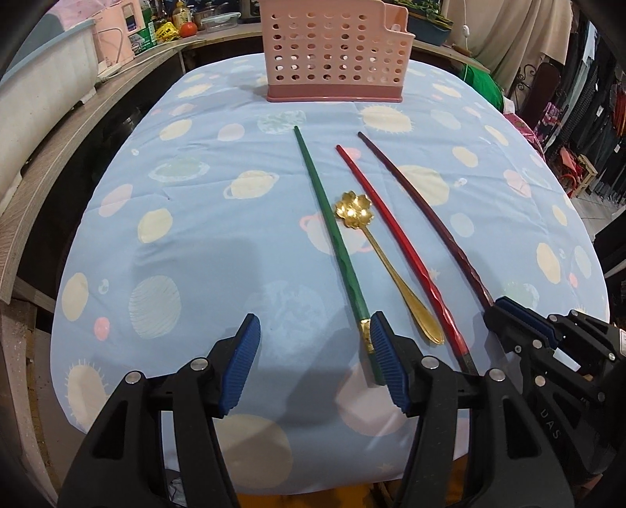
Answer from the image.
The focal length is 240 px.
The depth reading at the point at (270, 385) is 0.118 meters.
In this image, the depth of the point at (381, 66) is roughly 0.223 meters.
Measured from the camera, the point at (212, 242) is 0.160 meters away.
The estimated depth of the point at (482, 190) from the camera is 0.194 meters.
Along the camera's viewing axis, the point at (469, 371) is 0.114 meters out.
